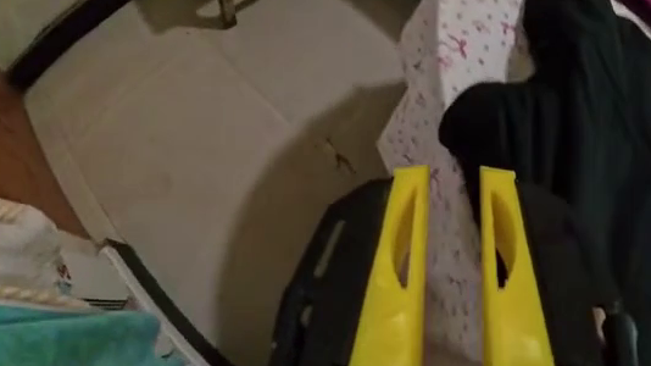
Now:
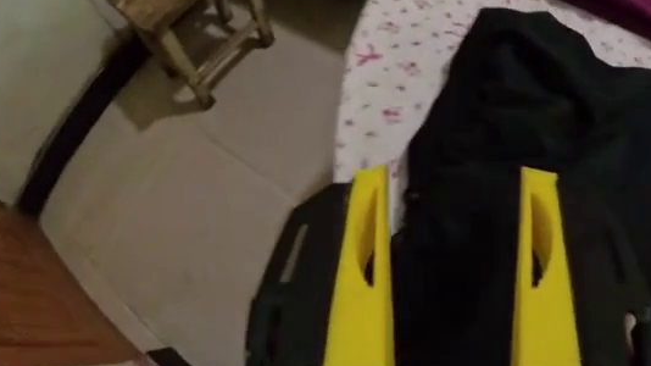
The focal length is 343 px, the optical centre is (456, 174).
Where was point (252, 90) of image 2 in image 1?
[274, 23]
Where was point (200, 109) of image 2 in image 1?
[221, 27]
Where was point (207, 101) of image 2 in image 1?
[230, 22]
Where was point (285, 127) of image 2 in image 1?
[299, 62]
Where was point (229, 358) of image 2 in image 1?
[190, 272]
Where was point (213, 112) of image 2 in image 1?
[232, 34]
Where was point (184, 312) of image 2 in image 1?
[155, 214]
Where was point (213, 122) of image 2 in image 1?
[231, 43]
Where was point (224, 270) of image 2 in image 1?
[208, 179]
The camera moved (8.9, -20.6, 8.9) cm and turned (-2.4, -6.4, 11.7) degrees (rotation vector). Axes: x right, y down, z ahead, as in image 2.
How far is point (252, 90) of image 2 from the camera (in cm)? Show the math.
Match in image 1: (274, 23)
Lens distortion: too large to triangulate
Depth ≈ 129.8 cm
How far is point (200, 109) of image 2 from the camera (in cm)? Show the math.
Match in image 1: (221, 27)
Lens distortion: too large to triangulate
Depth ≈ 123.0 cm
